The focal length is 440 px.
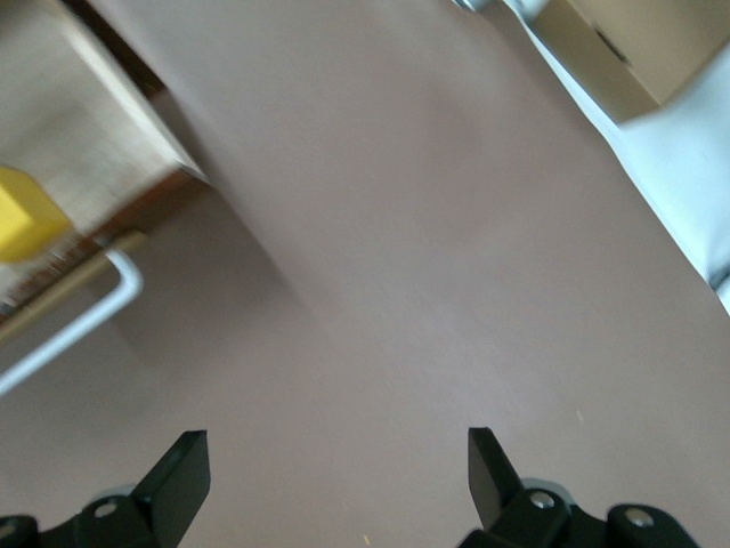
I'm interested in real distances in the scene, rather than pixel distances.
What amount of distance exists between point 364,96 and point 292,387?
1.056 ft

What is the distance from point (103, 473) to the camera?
462 mm

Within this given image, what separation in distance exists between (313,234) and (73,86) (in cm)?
24.0

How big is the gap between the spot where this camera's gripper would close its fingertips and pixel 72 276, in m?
0.283

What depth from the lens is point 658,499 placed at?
51.1cm

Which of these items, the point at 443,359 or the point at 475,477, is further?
the point at 443,359

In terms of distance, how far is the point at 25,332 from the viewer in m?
0.452

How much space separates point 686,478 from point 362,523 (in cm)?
38.3

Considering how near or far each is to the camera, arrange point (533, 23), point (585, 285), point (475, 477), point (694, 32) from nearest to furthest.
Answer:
1. point (475, 477)
2. point (694, 32)
3. point (533, 23)
4. point (585, 285)

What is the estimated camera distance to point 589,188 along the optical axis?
49.4 cm

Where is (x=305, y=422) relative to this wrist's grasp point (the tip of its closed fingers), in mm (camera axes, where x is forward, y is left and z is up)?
(314, 57, -100)

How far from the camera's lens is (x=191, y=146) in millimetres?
459

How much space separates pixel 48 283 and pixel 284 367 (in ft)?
0.751

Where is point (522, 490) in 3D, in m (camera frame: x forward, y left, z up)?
(0.111, -0.039, -0.055)

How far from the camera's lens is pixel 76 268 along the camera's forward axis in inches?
13.16

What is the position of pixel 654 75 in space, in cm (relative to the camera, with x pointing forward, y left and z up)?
(40.2, -26.3, 18.4)

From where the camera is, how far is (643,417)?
508 mm

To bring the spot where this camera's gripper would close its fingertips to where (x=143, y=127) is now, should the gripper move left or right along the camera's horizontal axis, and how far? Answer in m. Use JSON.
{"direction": "left", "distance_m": 0.144}

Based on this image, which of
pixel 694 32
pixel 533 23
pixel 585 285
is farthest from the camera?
pixel 585 285

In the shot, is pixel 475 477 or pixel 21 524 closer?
pixel 21 524

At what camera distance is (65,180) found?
1.136 ft

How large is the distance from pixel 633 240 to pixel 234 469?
0.513 m

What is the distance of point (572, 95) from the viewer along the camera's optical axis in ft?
1.586

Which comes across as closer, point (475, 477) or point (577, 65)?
point (475, 477)

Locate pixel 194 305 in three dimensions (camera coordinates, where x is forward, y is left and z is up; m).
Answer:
(0.465, 0.183, -0.031)

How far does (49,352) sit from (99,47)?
8.83 inches

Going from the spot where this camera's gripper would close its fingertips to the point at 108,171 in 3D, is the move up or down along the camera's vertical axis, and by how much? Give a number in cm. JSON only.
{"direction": "up", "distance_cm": 14.3}
